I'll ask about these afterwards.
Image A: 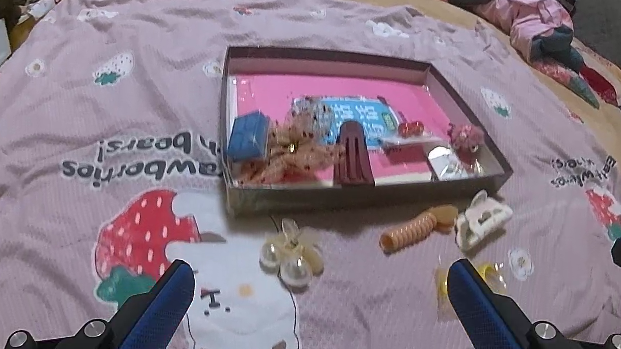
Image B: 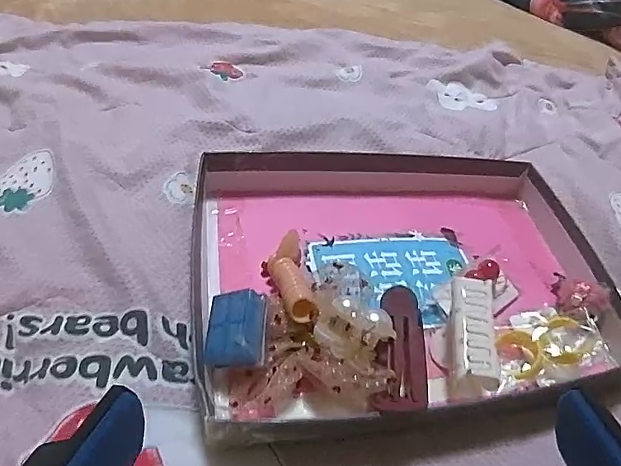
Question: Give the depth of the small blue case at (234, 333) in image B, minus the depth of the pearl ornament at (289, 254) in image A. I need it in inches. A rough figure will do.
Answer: 2in

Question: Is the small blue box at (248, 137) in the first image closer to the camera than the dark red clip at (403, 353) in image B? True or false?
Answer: true

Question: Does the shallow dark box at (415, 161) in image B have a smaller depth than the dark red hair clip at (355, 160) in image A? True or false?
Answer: false

